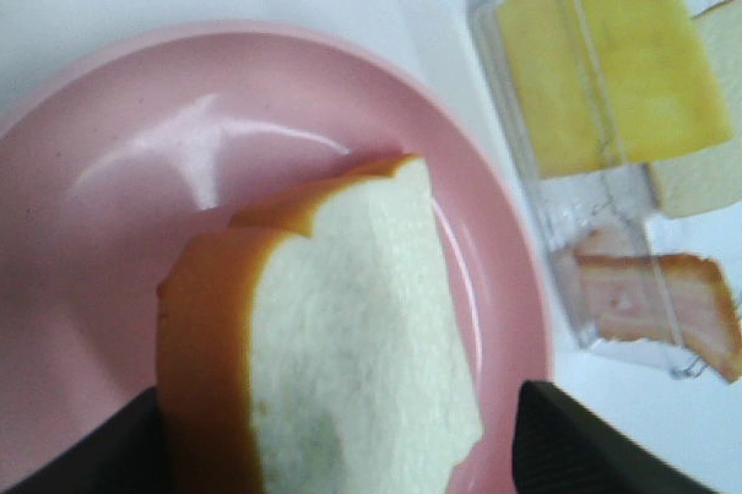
**Looking at the wrist camera feed, what's the up/down separation between the pink plate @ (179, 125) and the gripper's pointing line? Tell me briefly.**
Target offset 49 millimetres up.

**Is the bacon strip right of the gripper or left of it? Tell me briefly.**
That's right.

**If the end effector travels 48 millimetres straight along where it's pointed, does it stop short of the pink plate? Answer yes or no.**
Yes

**Along the gripper's axis, how far is the bacon strip ahead of the jaws? Tell me briefly.**
Still 139 millimetres.

**is the pink plate on the gripper's right side
Answer yes or no.**
No

